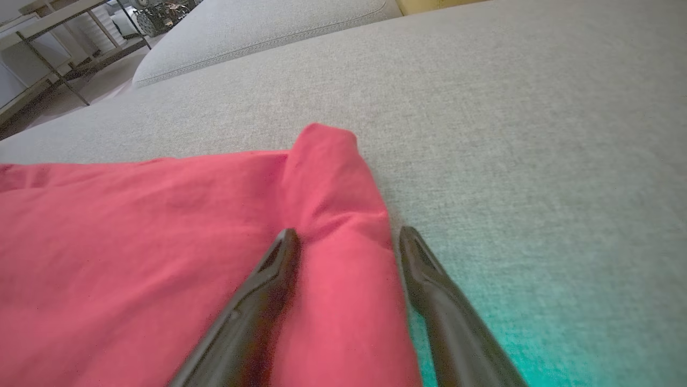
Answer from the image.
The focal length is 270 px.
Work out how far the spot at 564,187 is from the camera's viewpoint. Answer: Looks like 10.0 centimeters.
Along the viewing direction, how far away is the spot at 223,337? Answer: About 6.5 centimeters from the camera.
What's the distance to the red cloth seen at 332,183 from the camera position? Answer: 10.0 centimeters from the camera.
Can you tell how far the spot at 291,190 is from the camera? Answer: Its depth is about 11.1 centimeters.
